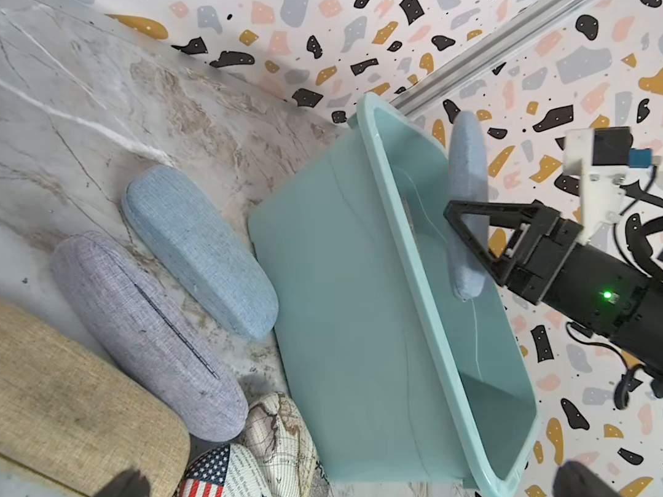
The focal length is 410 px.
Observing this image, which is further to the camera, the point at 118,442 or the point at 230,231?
the point at 230,231

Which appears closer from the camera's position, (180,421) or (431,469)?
(180,421)

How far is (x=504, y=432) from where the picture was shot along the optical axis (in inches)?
15.24

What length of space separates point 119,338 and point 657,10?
72.1 cm

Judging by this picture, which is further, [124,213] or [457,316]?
[457,316]

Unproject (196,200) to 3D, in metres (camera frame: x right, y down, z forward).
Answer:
(-0.109, -0.036, 0.340)

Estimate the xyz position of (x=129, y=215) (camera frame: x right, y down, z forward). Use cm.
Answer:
(-14.8, -2.2, 31.1)

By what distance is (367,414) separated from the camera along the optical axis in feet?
1.090

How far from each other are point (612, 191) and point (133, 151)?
39.9 centimetres

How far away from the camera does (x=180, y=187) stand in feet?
1.094

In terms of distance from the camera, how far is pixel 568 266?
308 mm

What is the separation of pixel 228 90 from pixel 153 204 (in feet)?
0.740

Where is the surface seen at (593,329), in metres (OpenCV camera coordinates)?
(0.201, 0.058, 0.308)

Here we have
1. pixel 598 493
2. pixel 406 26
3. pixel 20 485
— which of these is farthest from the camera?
pixel 406 26

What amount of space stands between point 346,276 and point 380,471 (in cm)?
14.9

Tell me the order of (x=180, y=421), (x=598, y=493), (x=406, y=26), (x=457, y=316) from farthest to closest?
(x=406, y=26) > (x=457, y=316) > (x=180, y=421) > (x=598, y=493)

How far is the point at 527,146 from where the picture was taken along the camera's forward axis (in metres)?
0.635

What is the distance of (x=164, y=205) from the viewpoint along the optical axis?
1.043ft

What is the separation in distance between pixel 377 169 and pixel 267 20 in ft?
0.890

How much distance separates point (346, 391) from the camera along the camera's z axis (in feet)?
1.133

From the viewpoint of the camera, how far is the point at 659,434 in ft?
1.782

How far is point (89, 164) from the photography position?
0.318 metres

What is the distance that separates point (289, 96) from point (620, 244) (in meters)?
0.520
